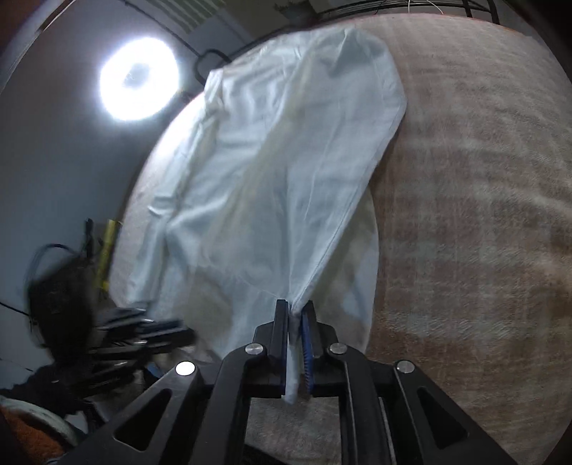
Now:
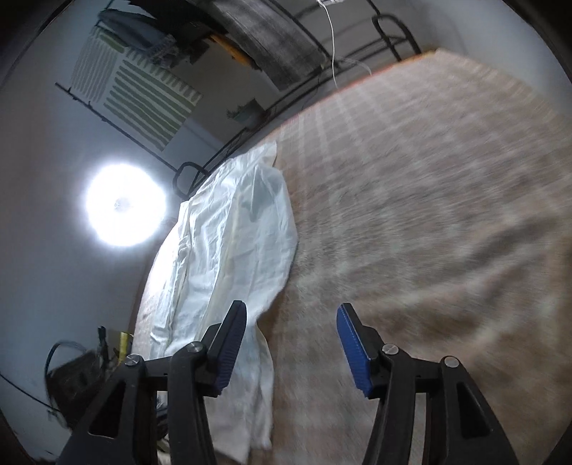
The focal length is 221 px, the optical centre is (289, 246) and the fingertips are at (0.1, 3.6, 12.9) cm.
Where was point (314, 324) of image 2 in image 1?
[445, 195]
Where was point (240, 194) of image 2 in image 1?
[315, 53]
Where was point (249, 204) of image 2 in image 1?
[331, 61]
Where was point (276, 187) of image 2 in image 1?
[377, 50]
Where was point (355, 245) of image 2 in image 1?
[482, 129]
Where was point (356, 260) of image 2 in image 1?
[487, 143]
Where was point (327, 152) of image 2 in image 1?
[428, 48]
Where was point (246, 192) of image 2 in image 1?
[325, 52]
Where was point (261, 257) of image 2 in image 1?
[351, 107]
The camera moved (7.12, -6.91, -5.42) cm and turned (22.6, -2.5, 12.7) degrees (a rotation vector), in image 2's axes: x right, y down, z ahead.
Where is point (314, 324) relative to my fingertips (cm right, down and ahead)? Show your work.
Same point in image 1: (445, 195)
Lens distortion: too large to triangulate
Depth by eye ≈ 15.8 cm
Right of the camera ≈ 1.9 cm
Down from the camera ≈ 5.9 cm
From the fingertips = (right, down, depth) - fingertips = (1.9, 5.9, 15.8) - (0.1, 3.6, 12.9) = (1.8, 2.3, 2.9) cm
Between the fingers? no
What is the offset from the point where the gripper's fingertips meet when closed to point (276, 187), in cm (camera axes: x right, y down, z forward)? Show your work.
Same point in image 1: (377, 50)
Lens distortion: too large to triangulate
Depth by eye ≈ 28.1 cm
Right of the camera ≈ -1.6 cm
Down from the camera ≈ -7.7 cm
From the fingertips = (right, down, depth) - fingertips = (-1.6, -7.7, 28.1) - (0.1, 3.6, 12.9) = (-1.7, -11.3, 15.2) cm
Between the fingers? no
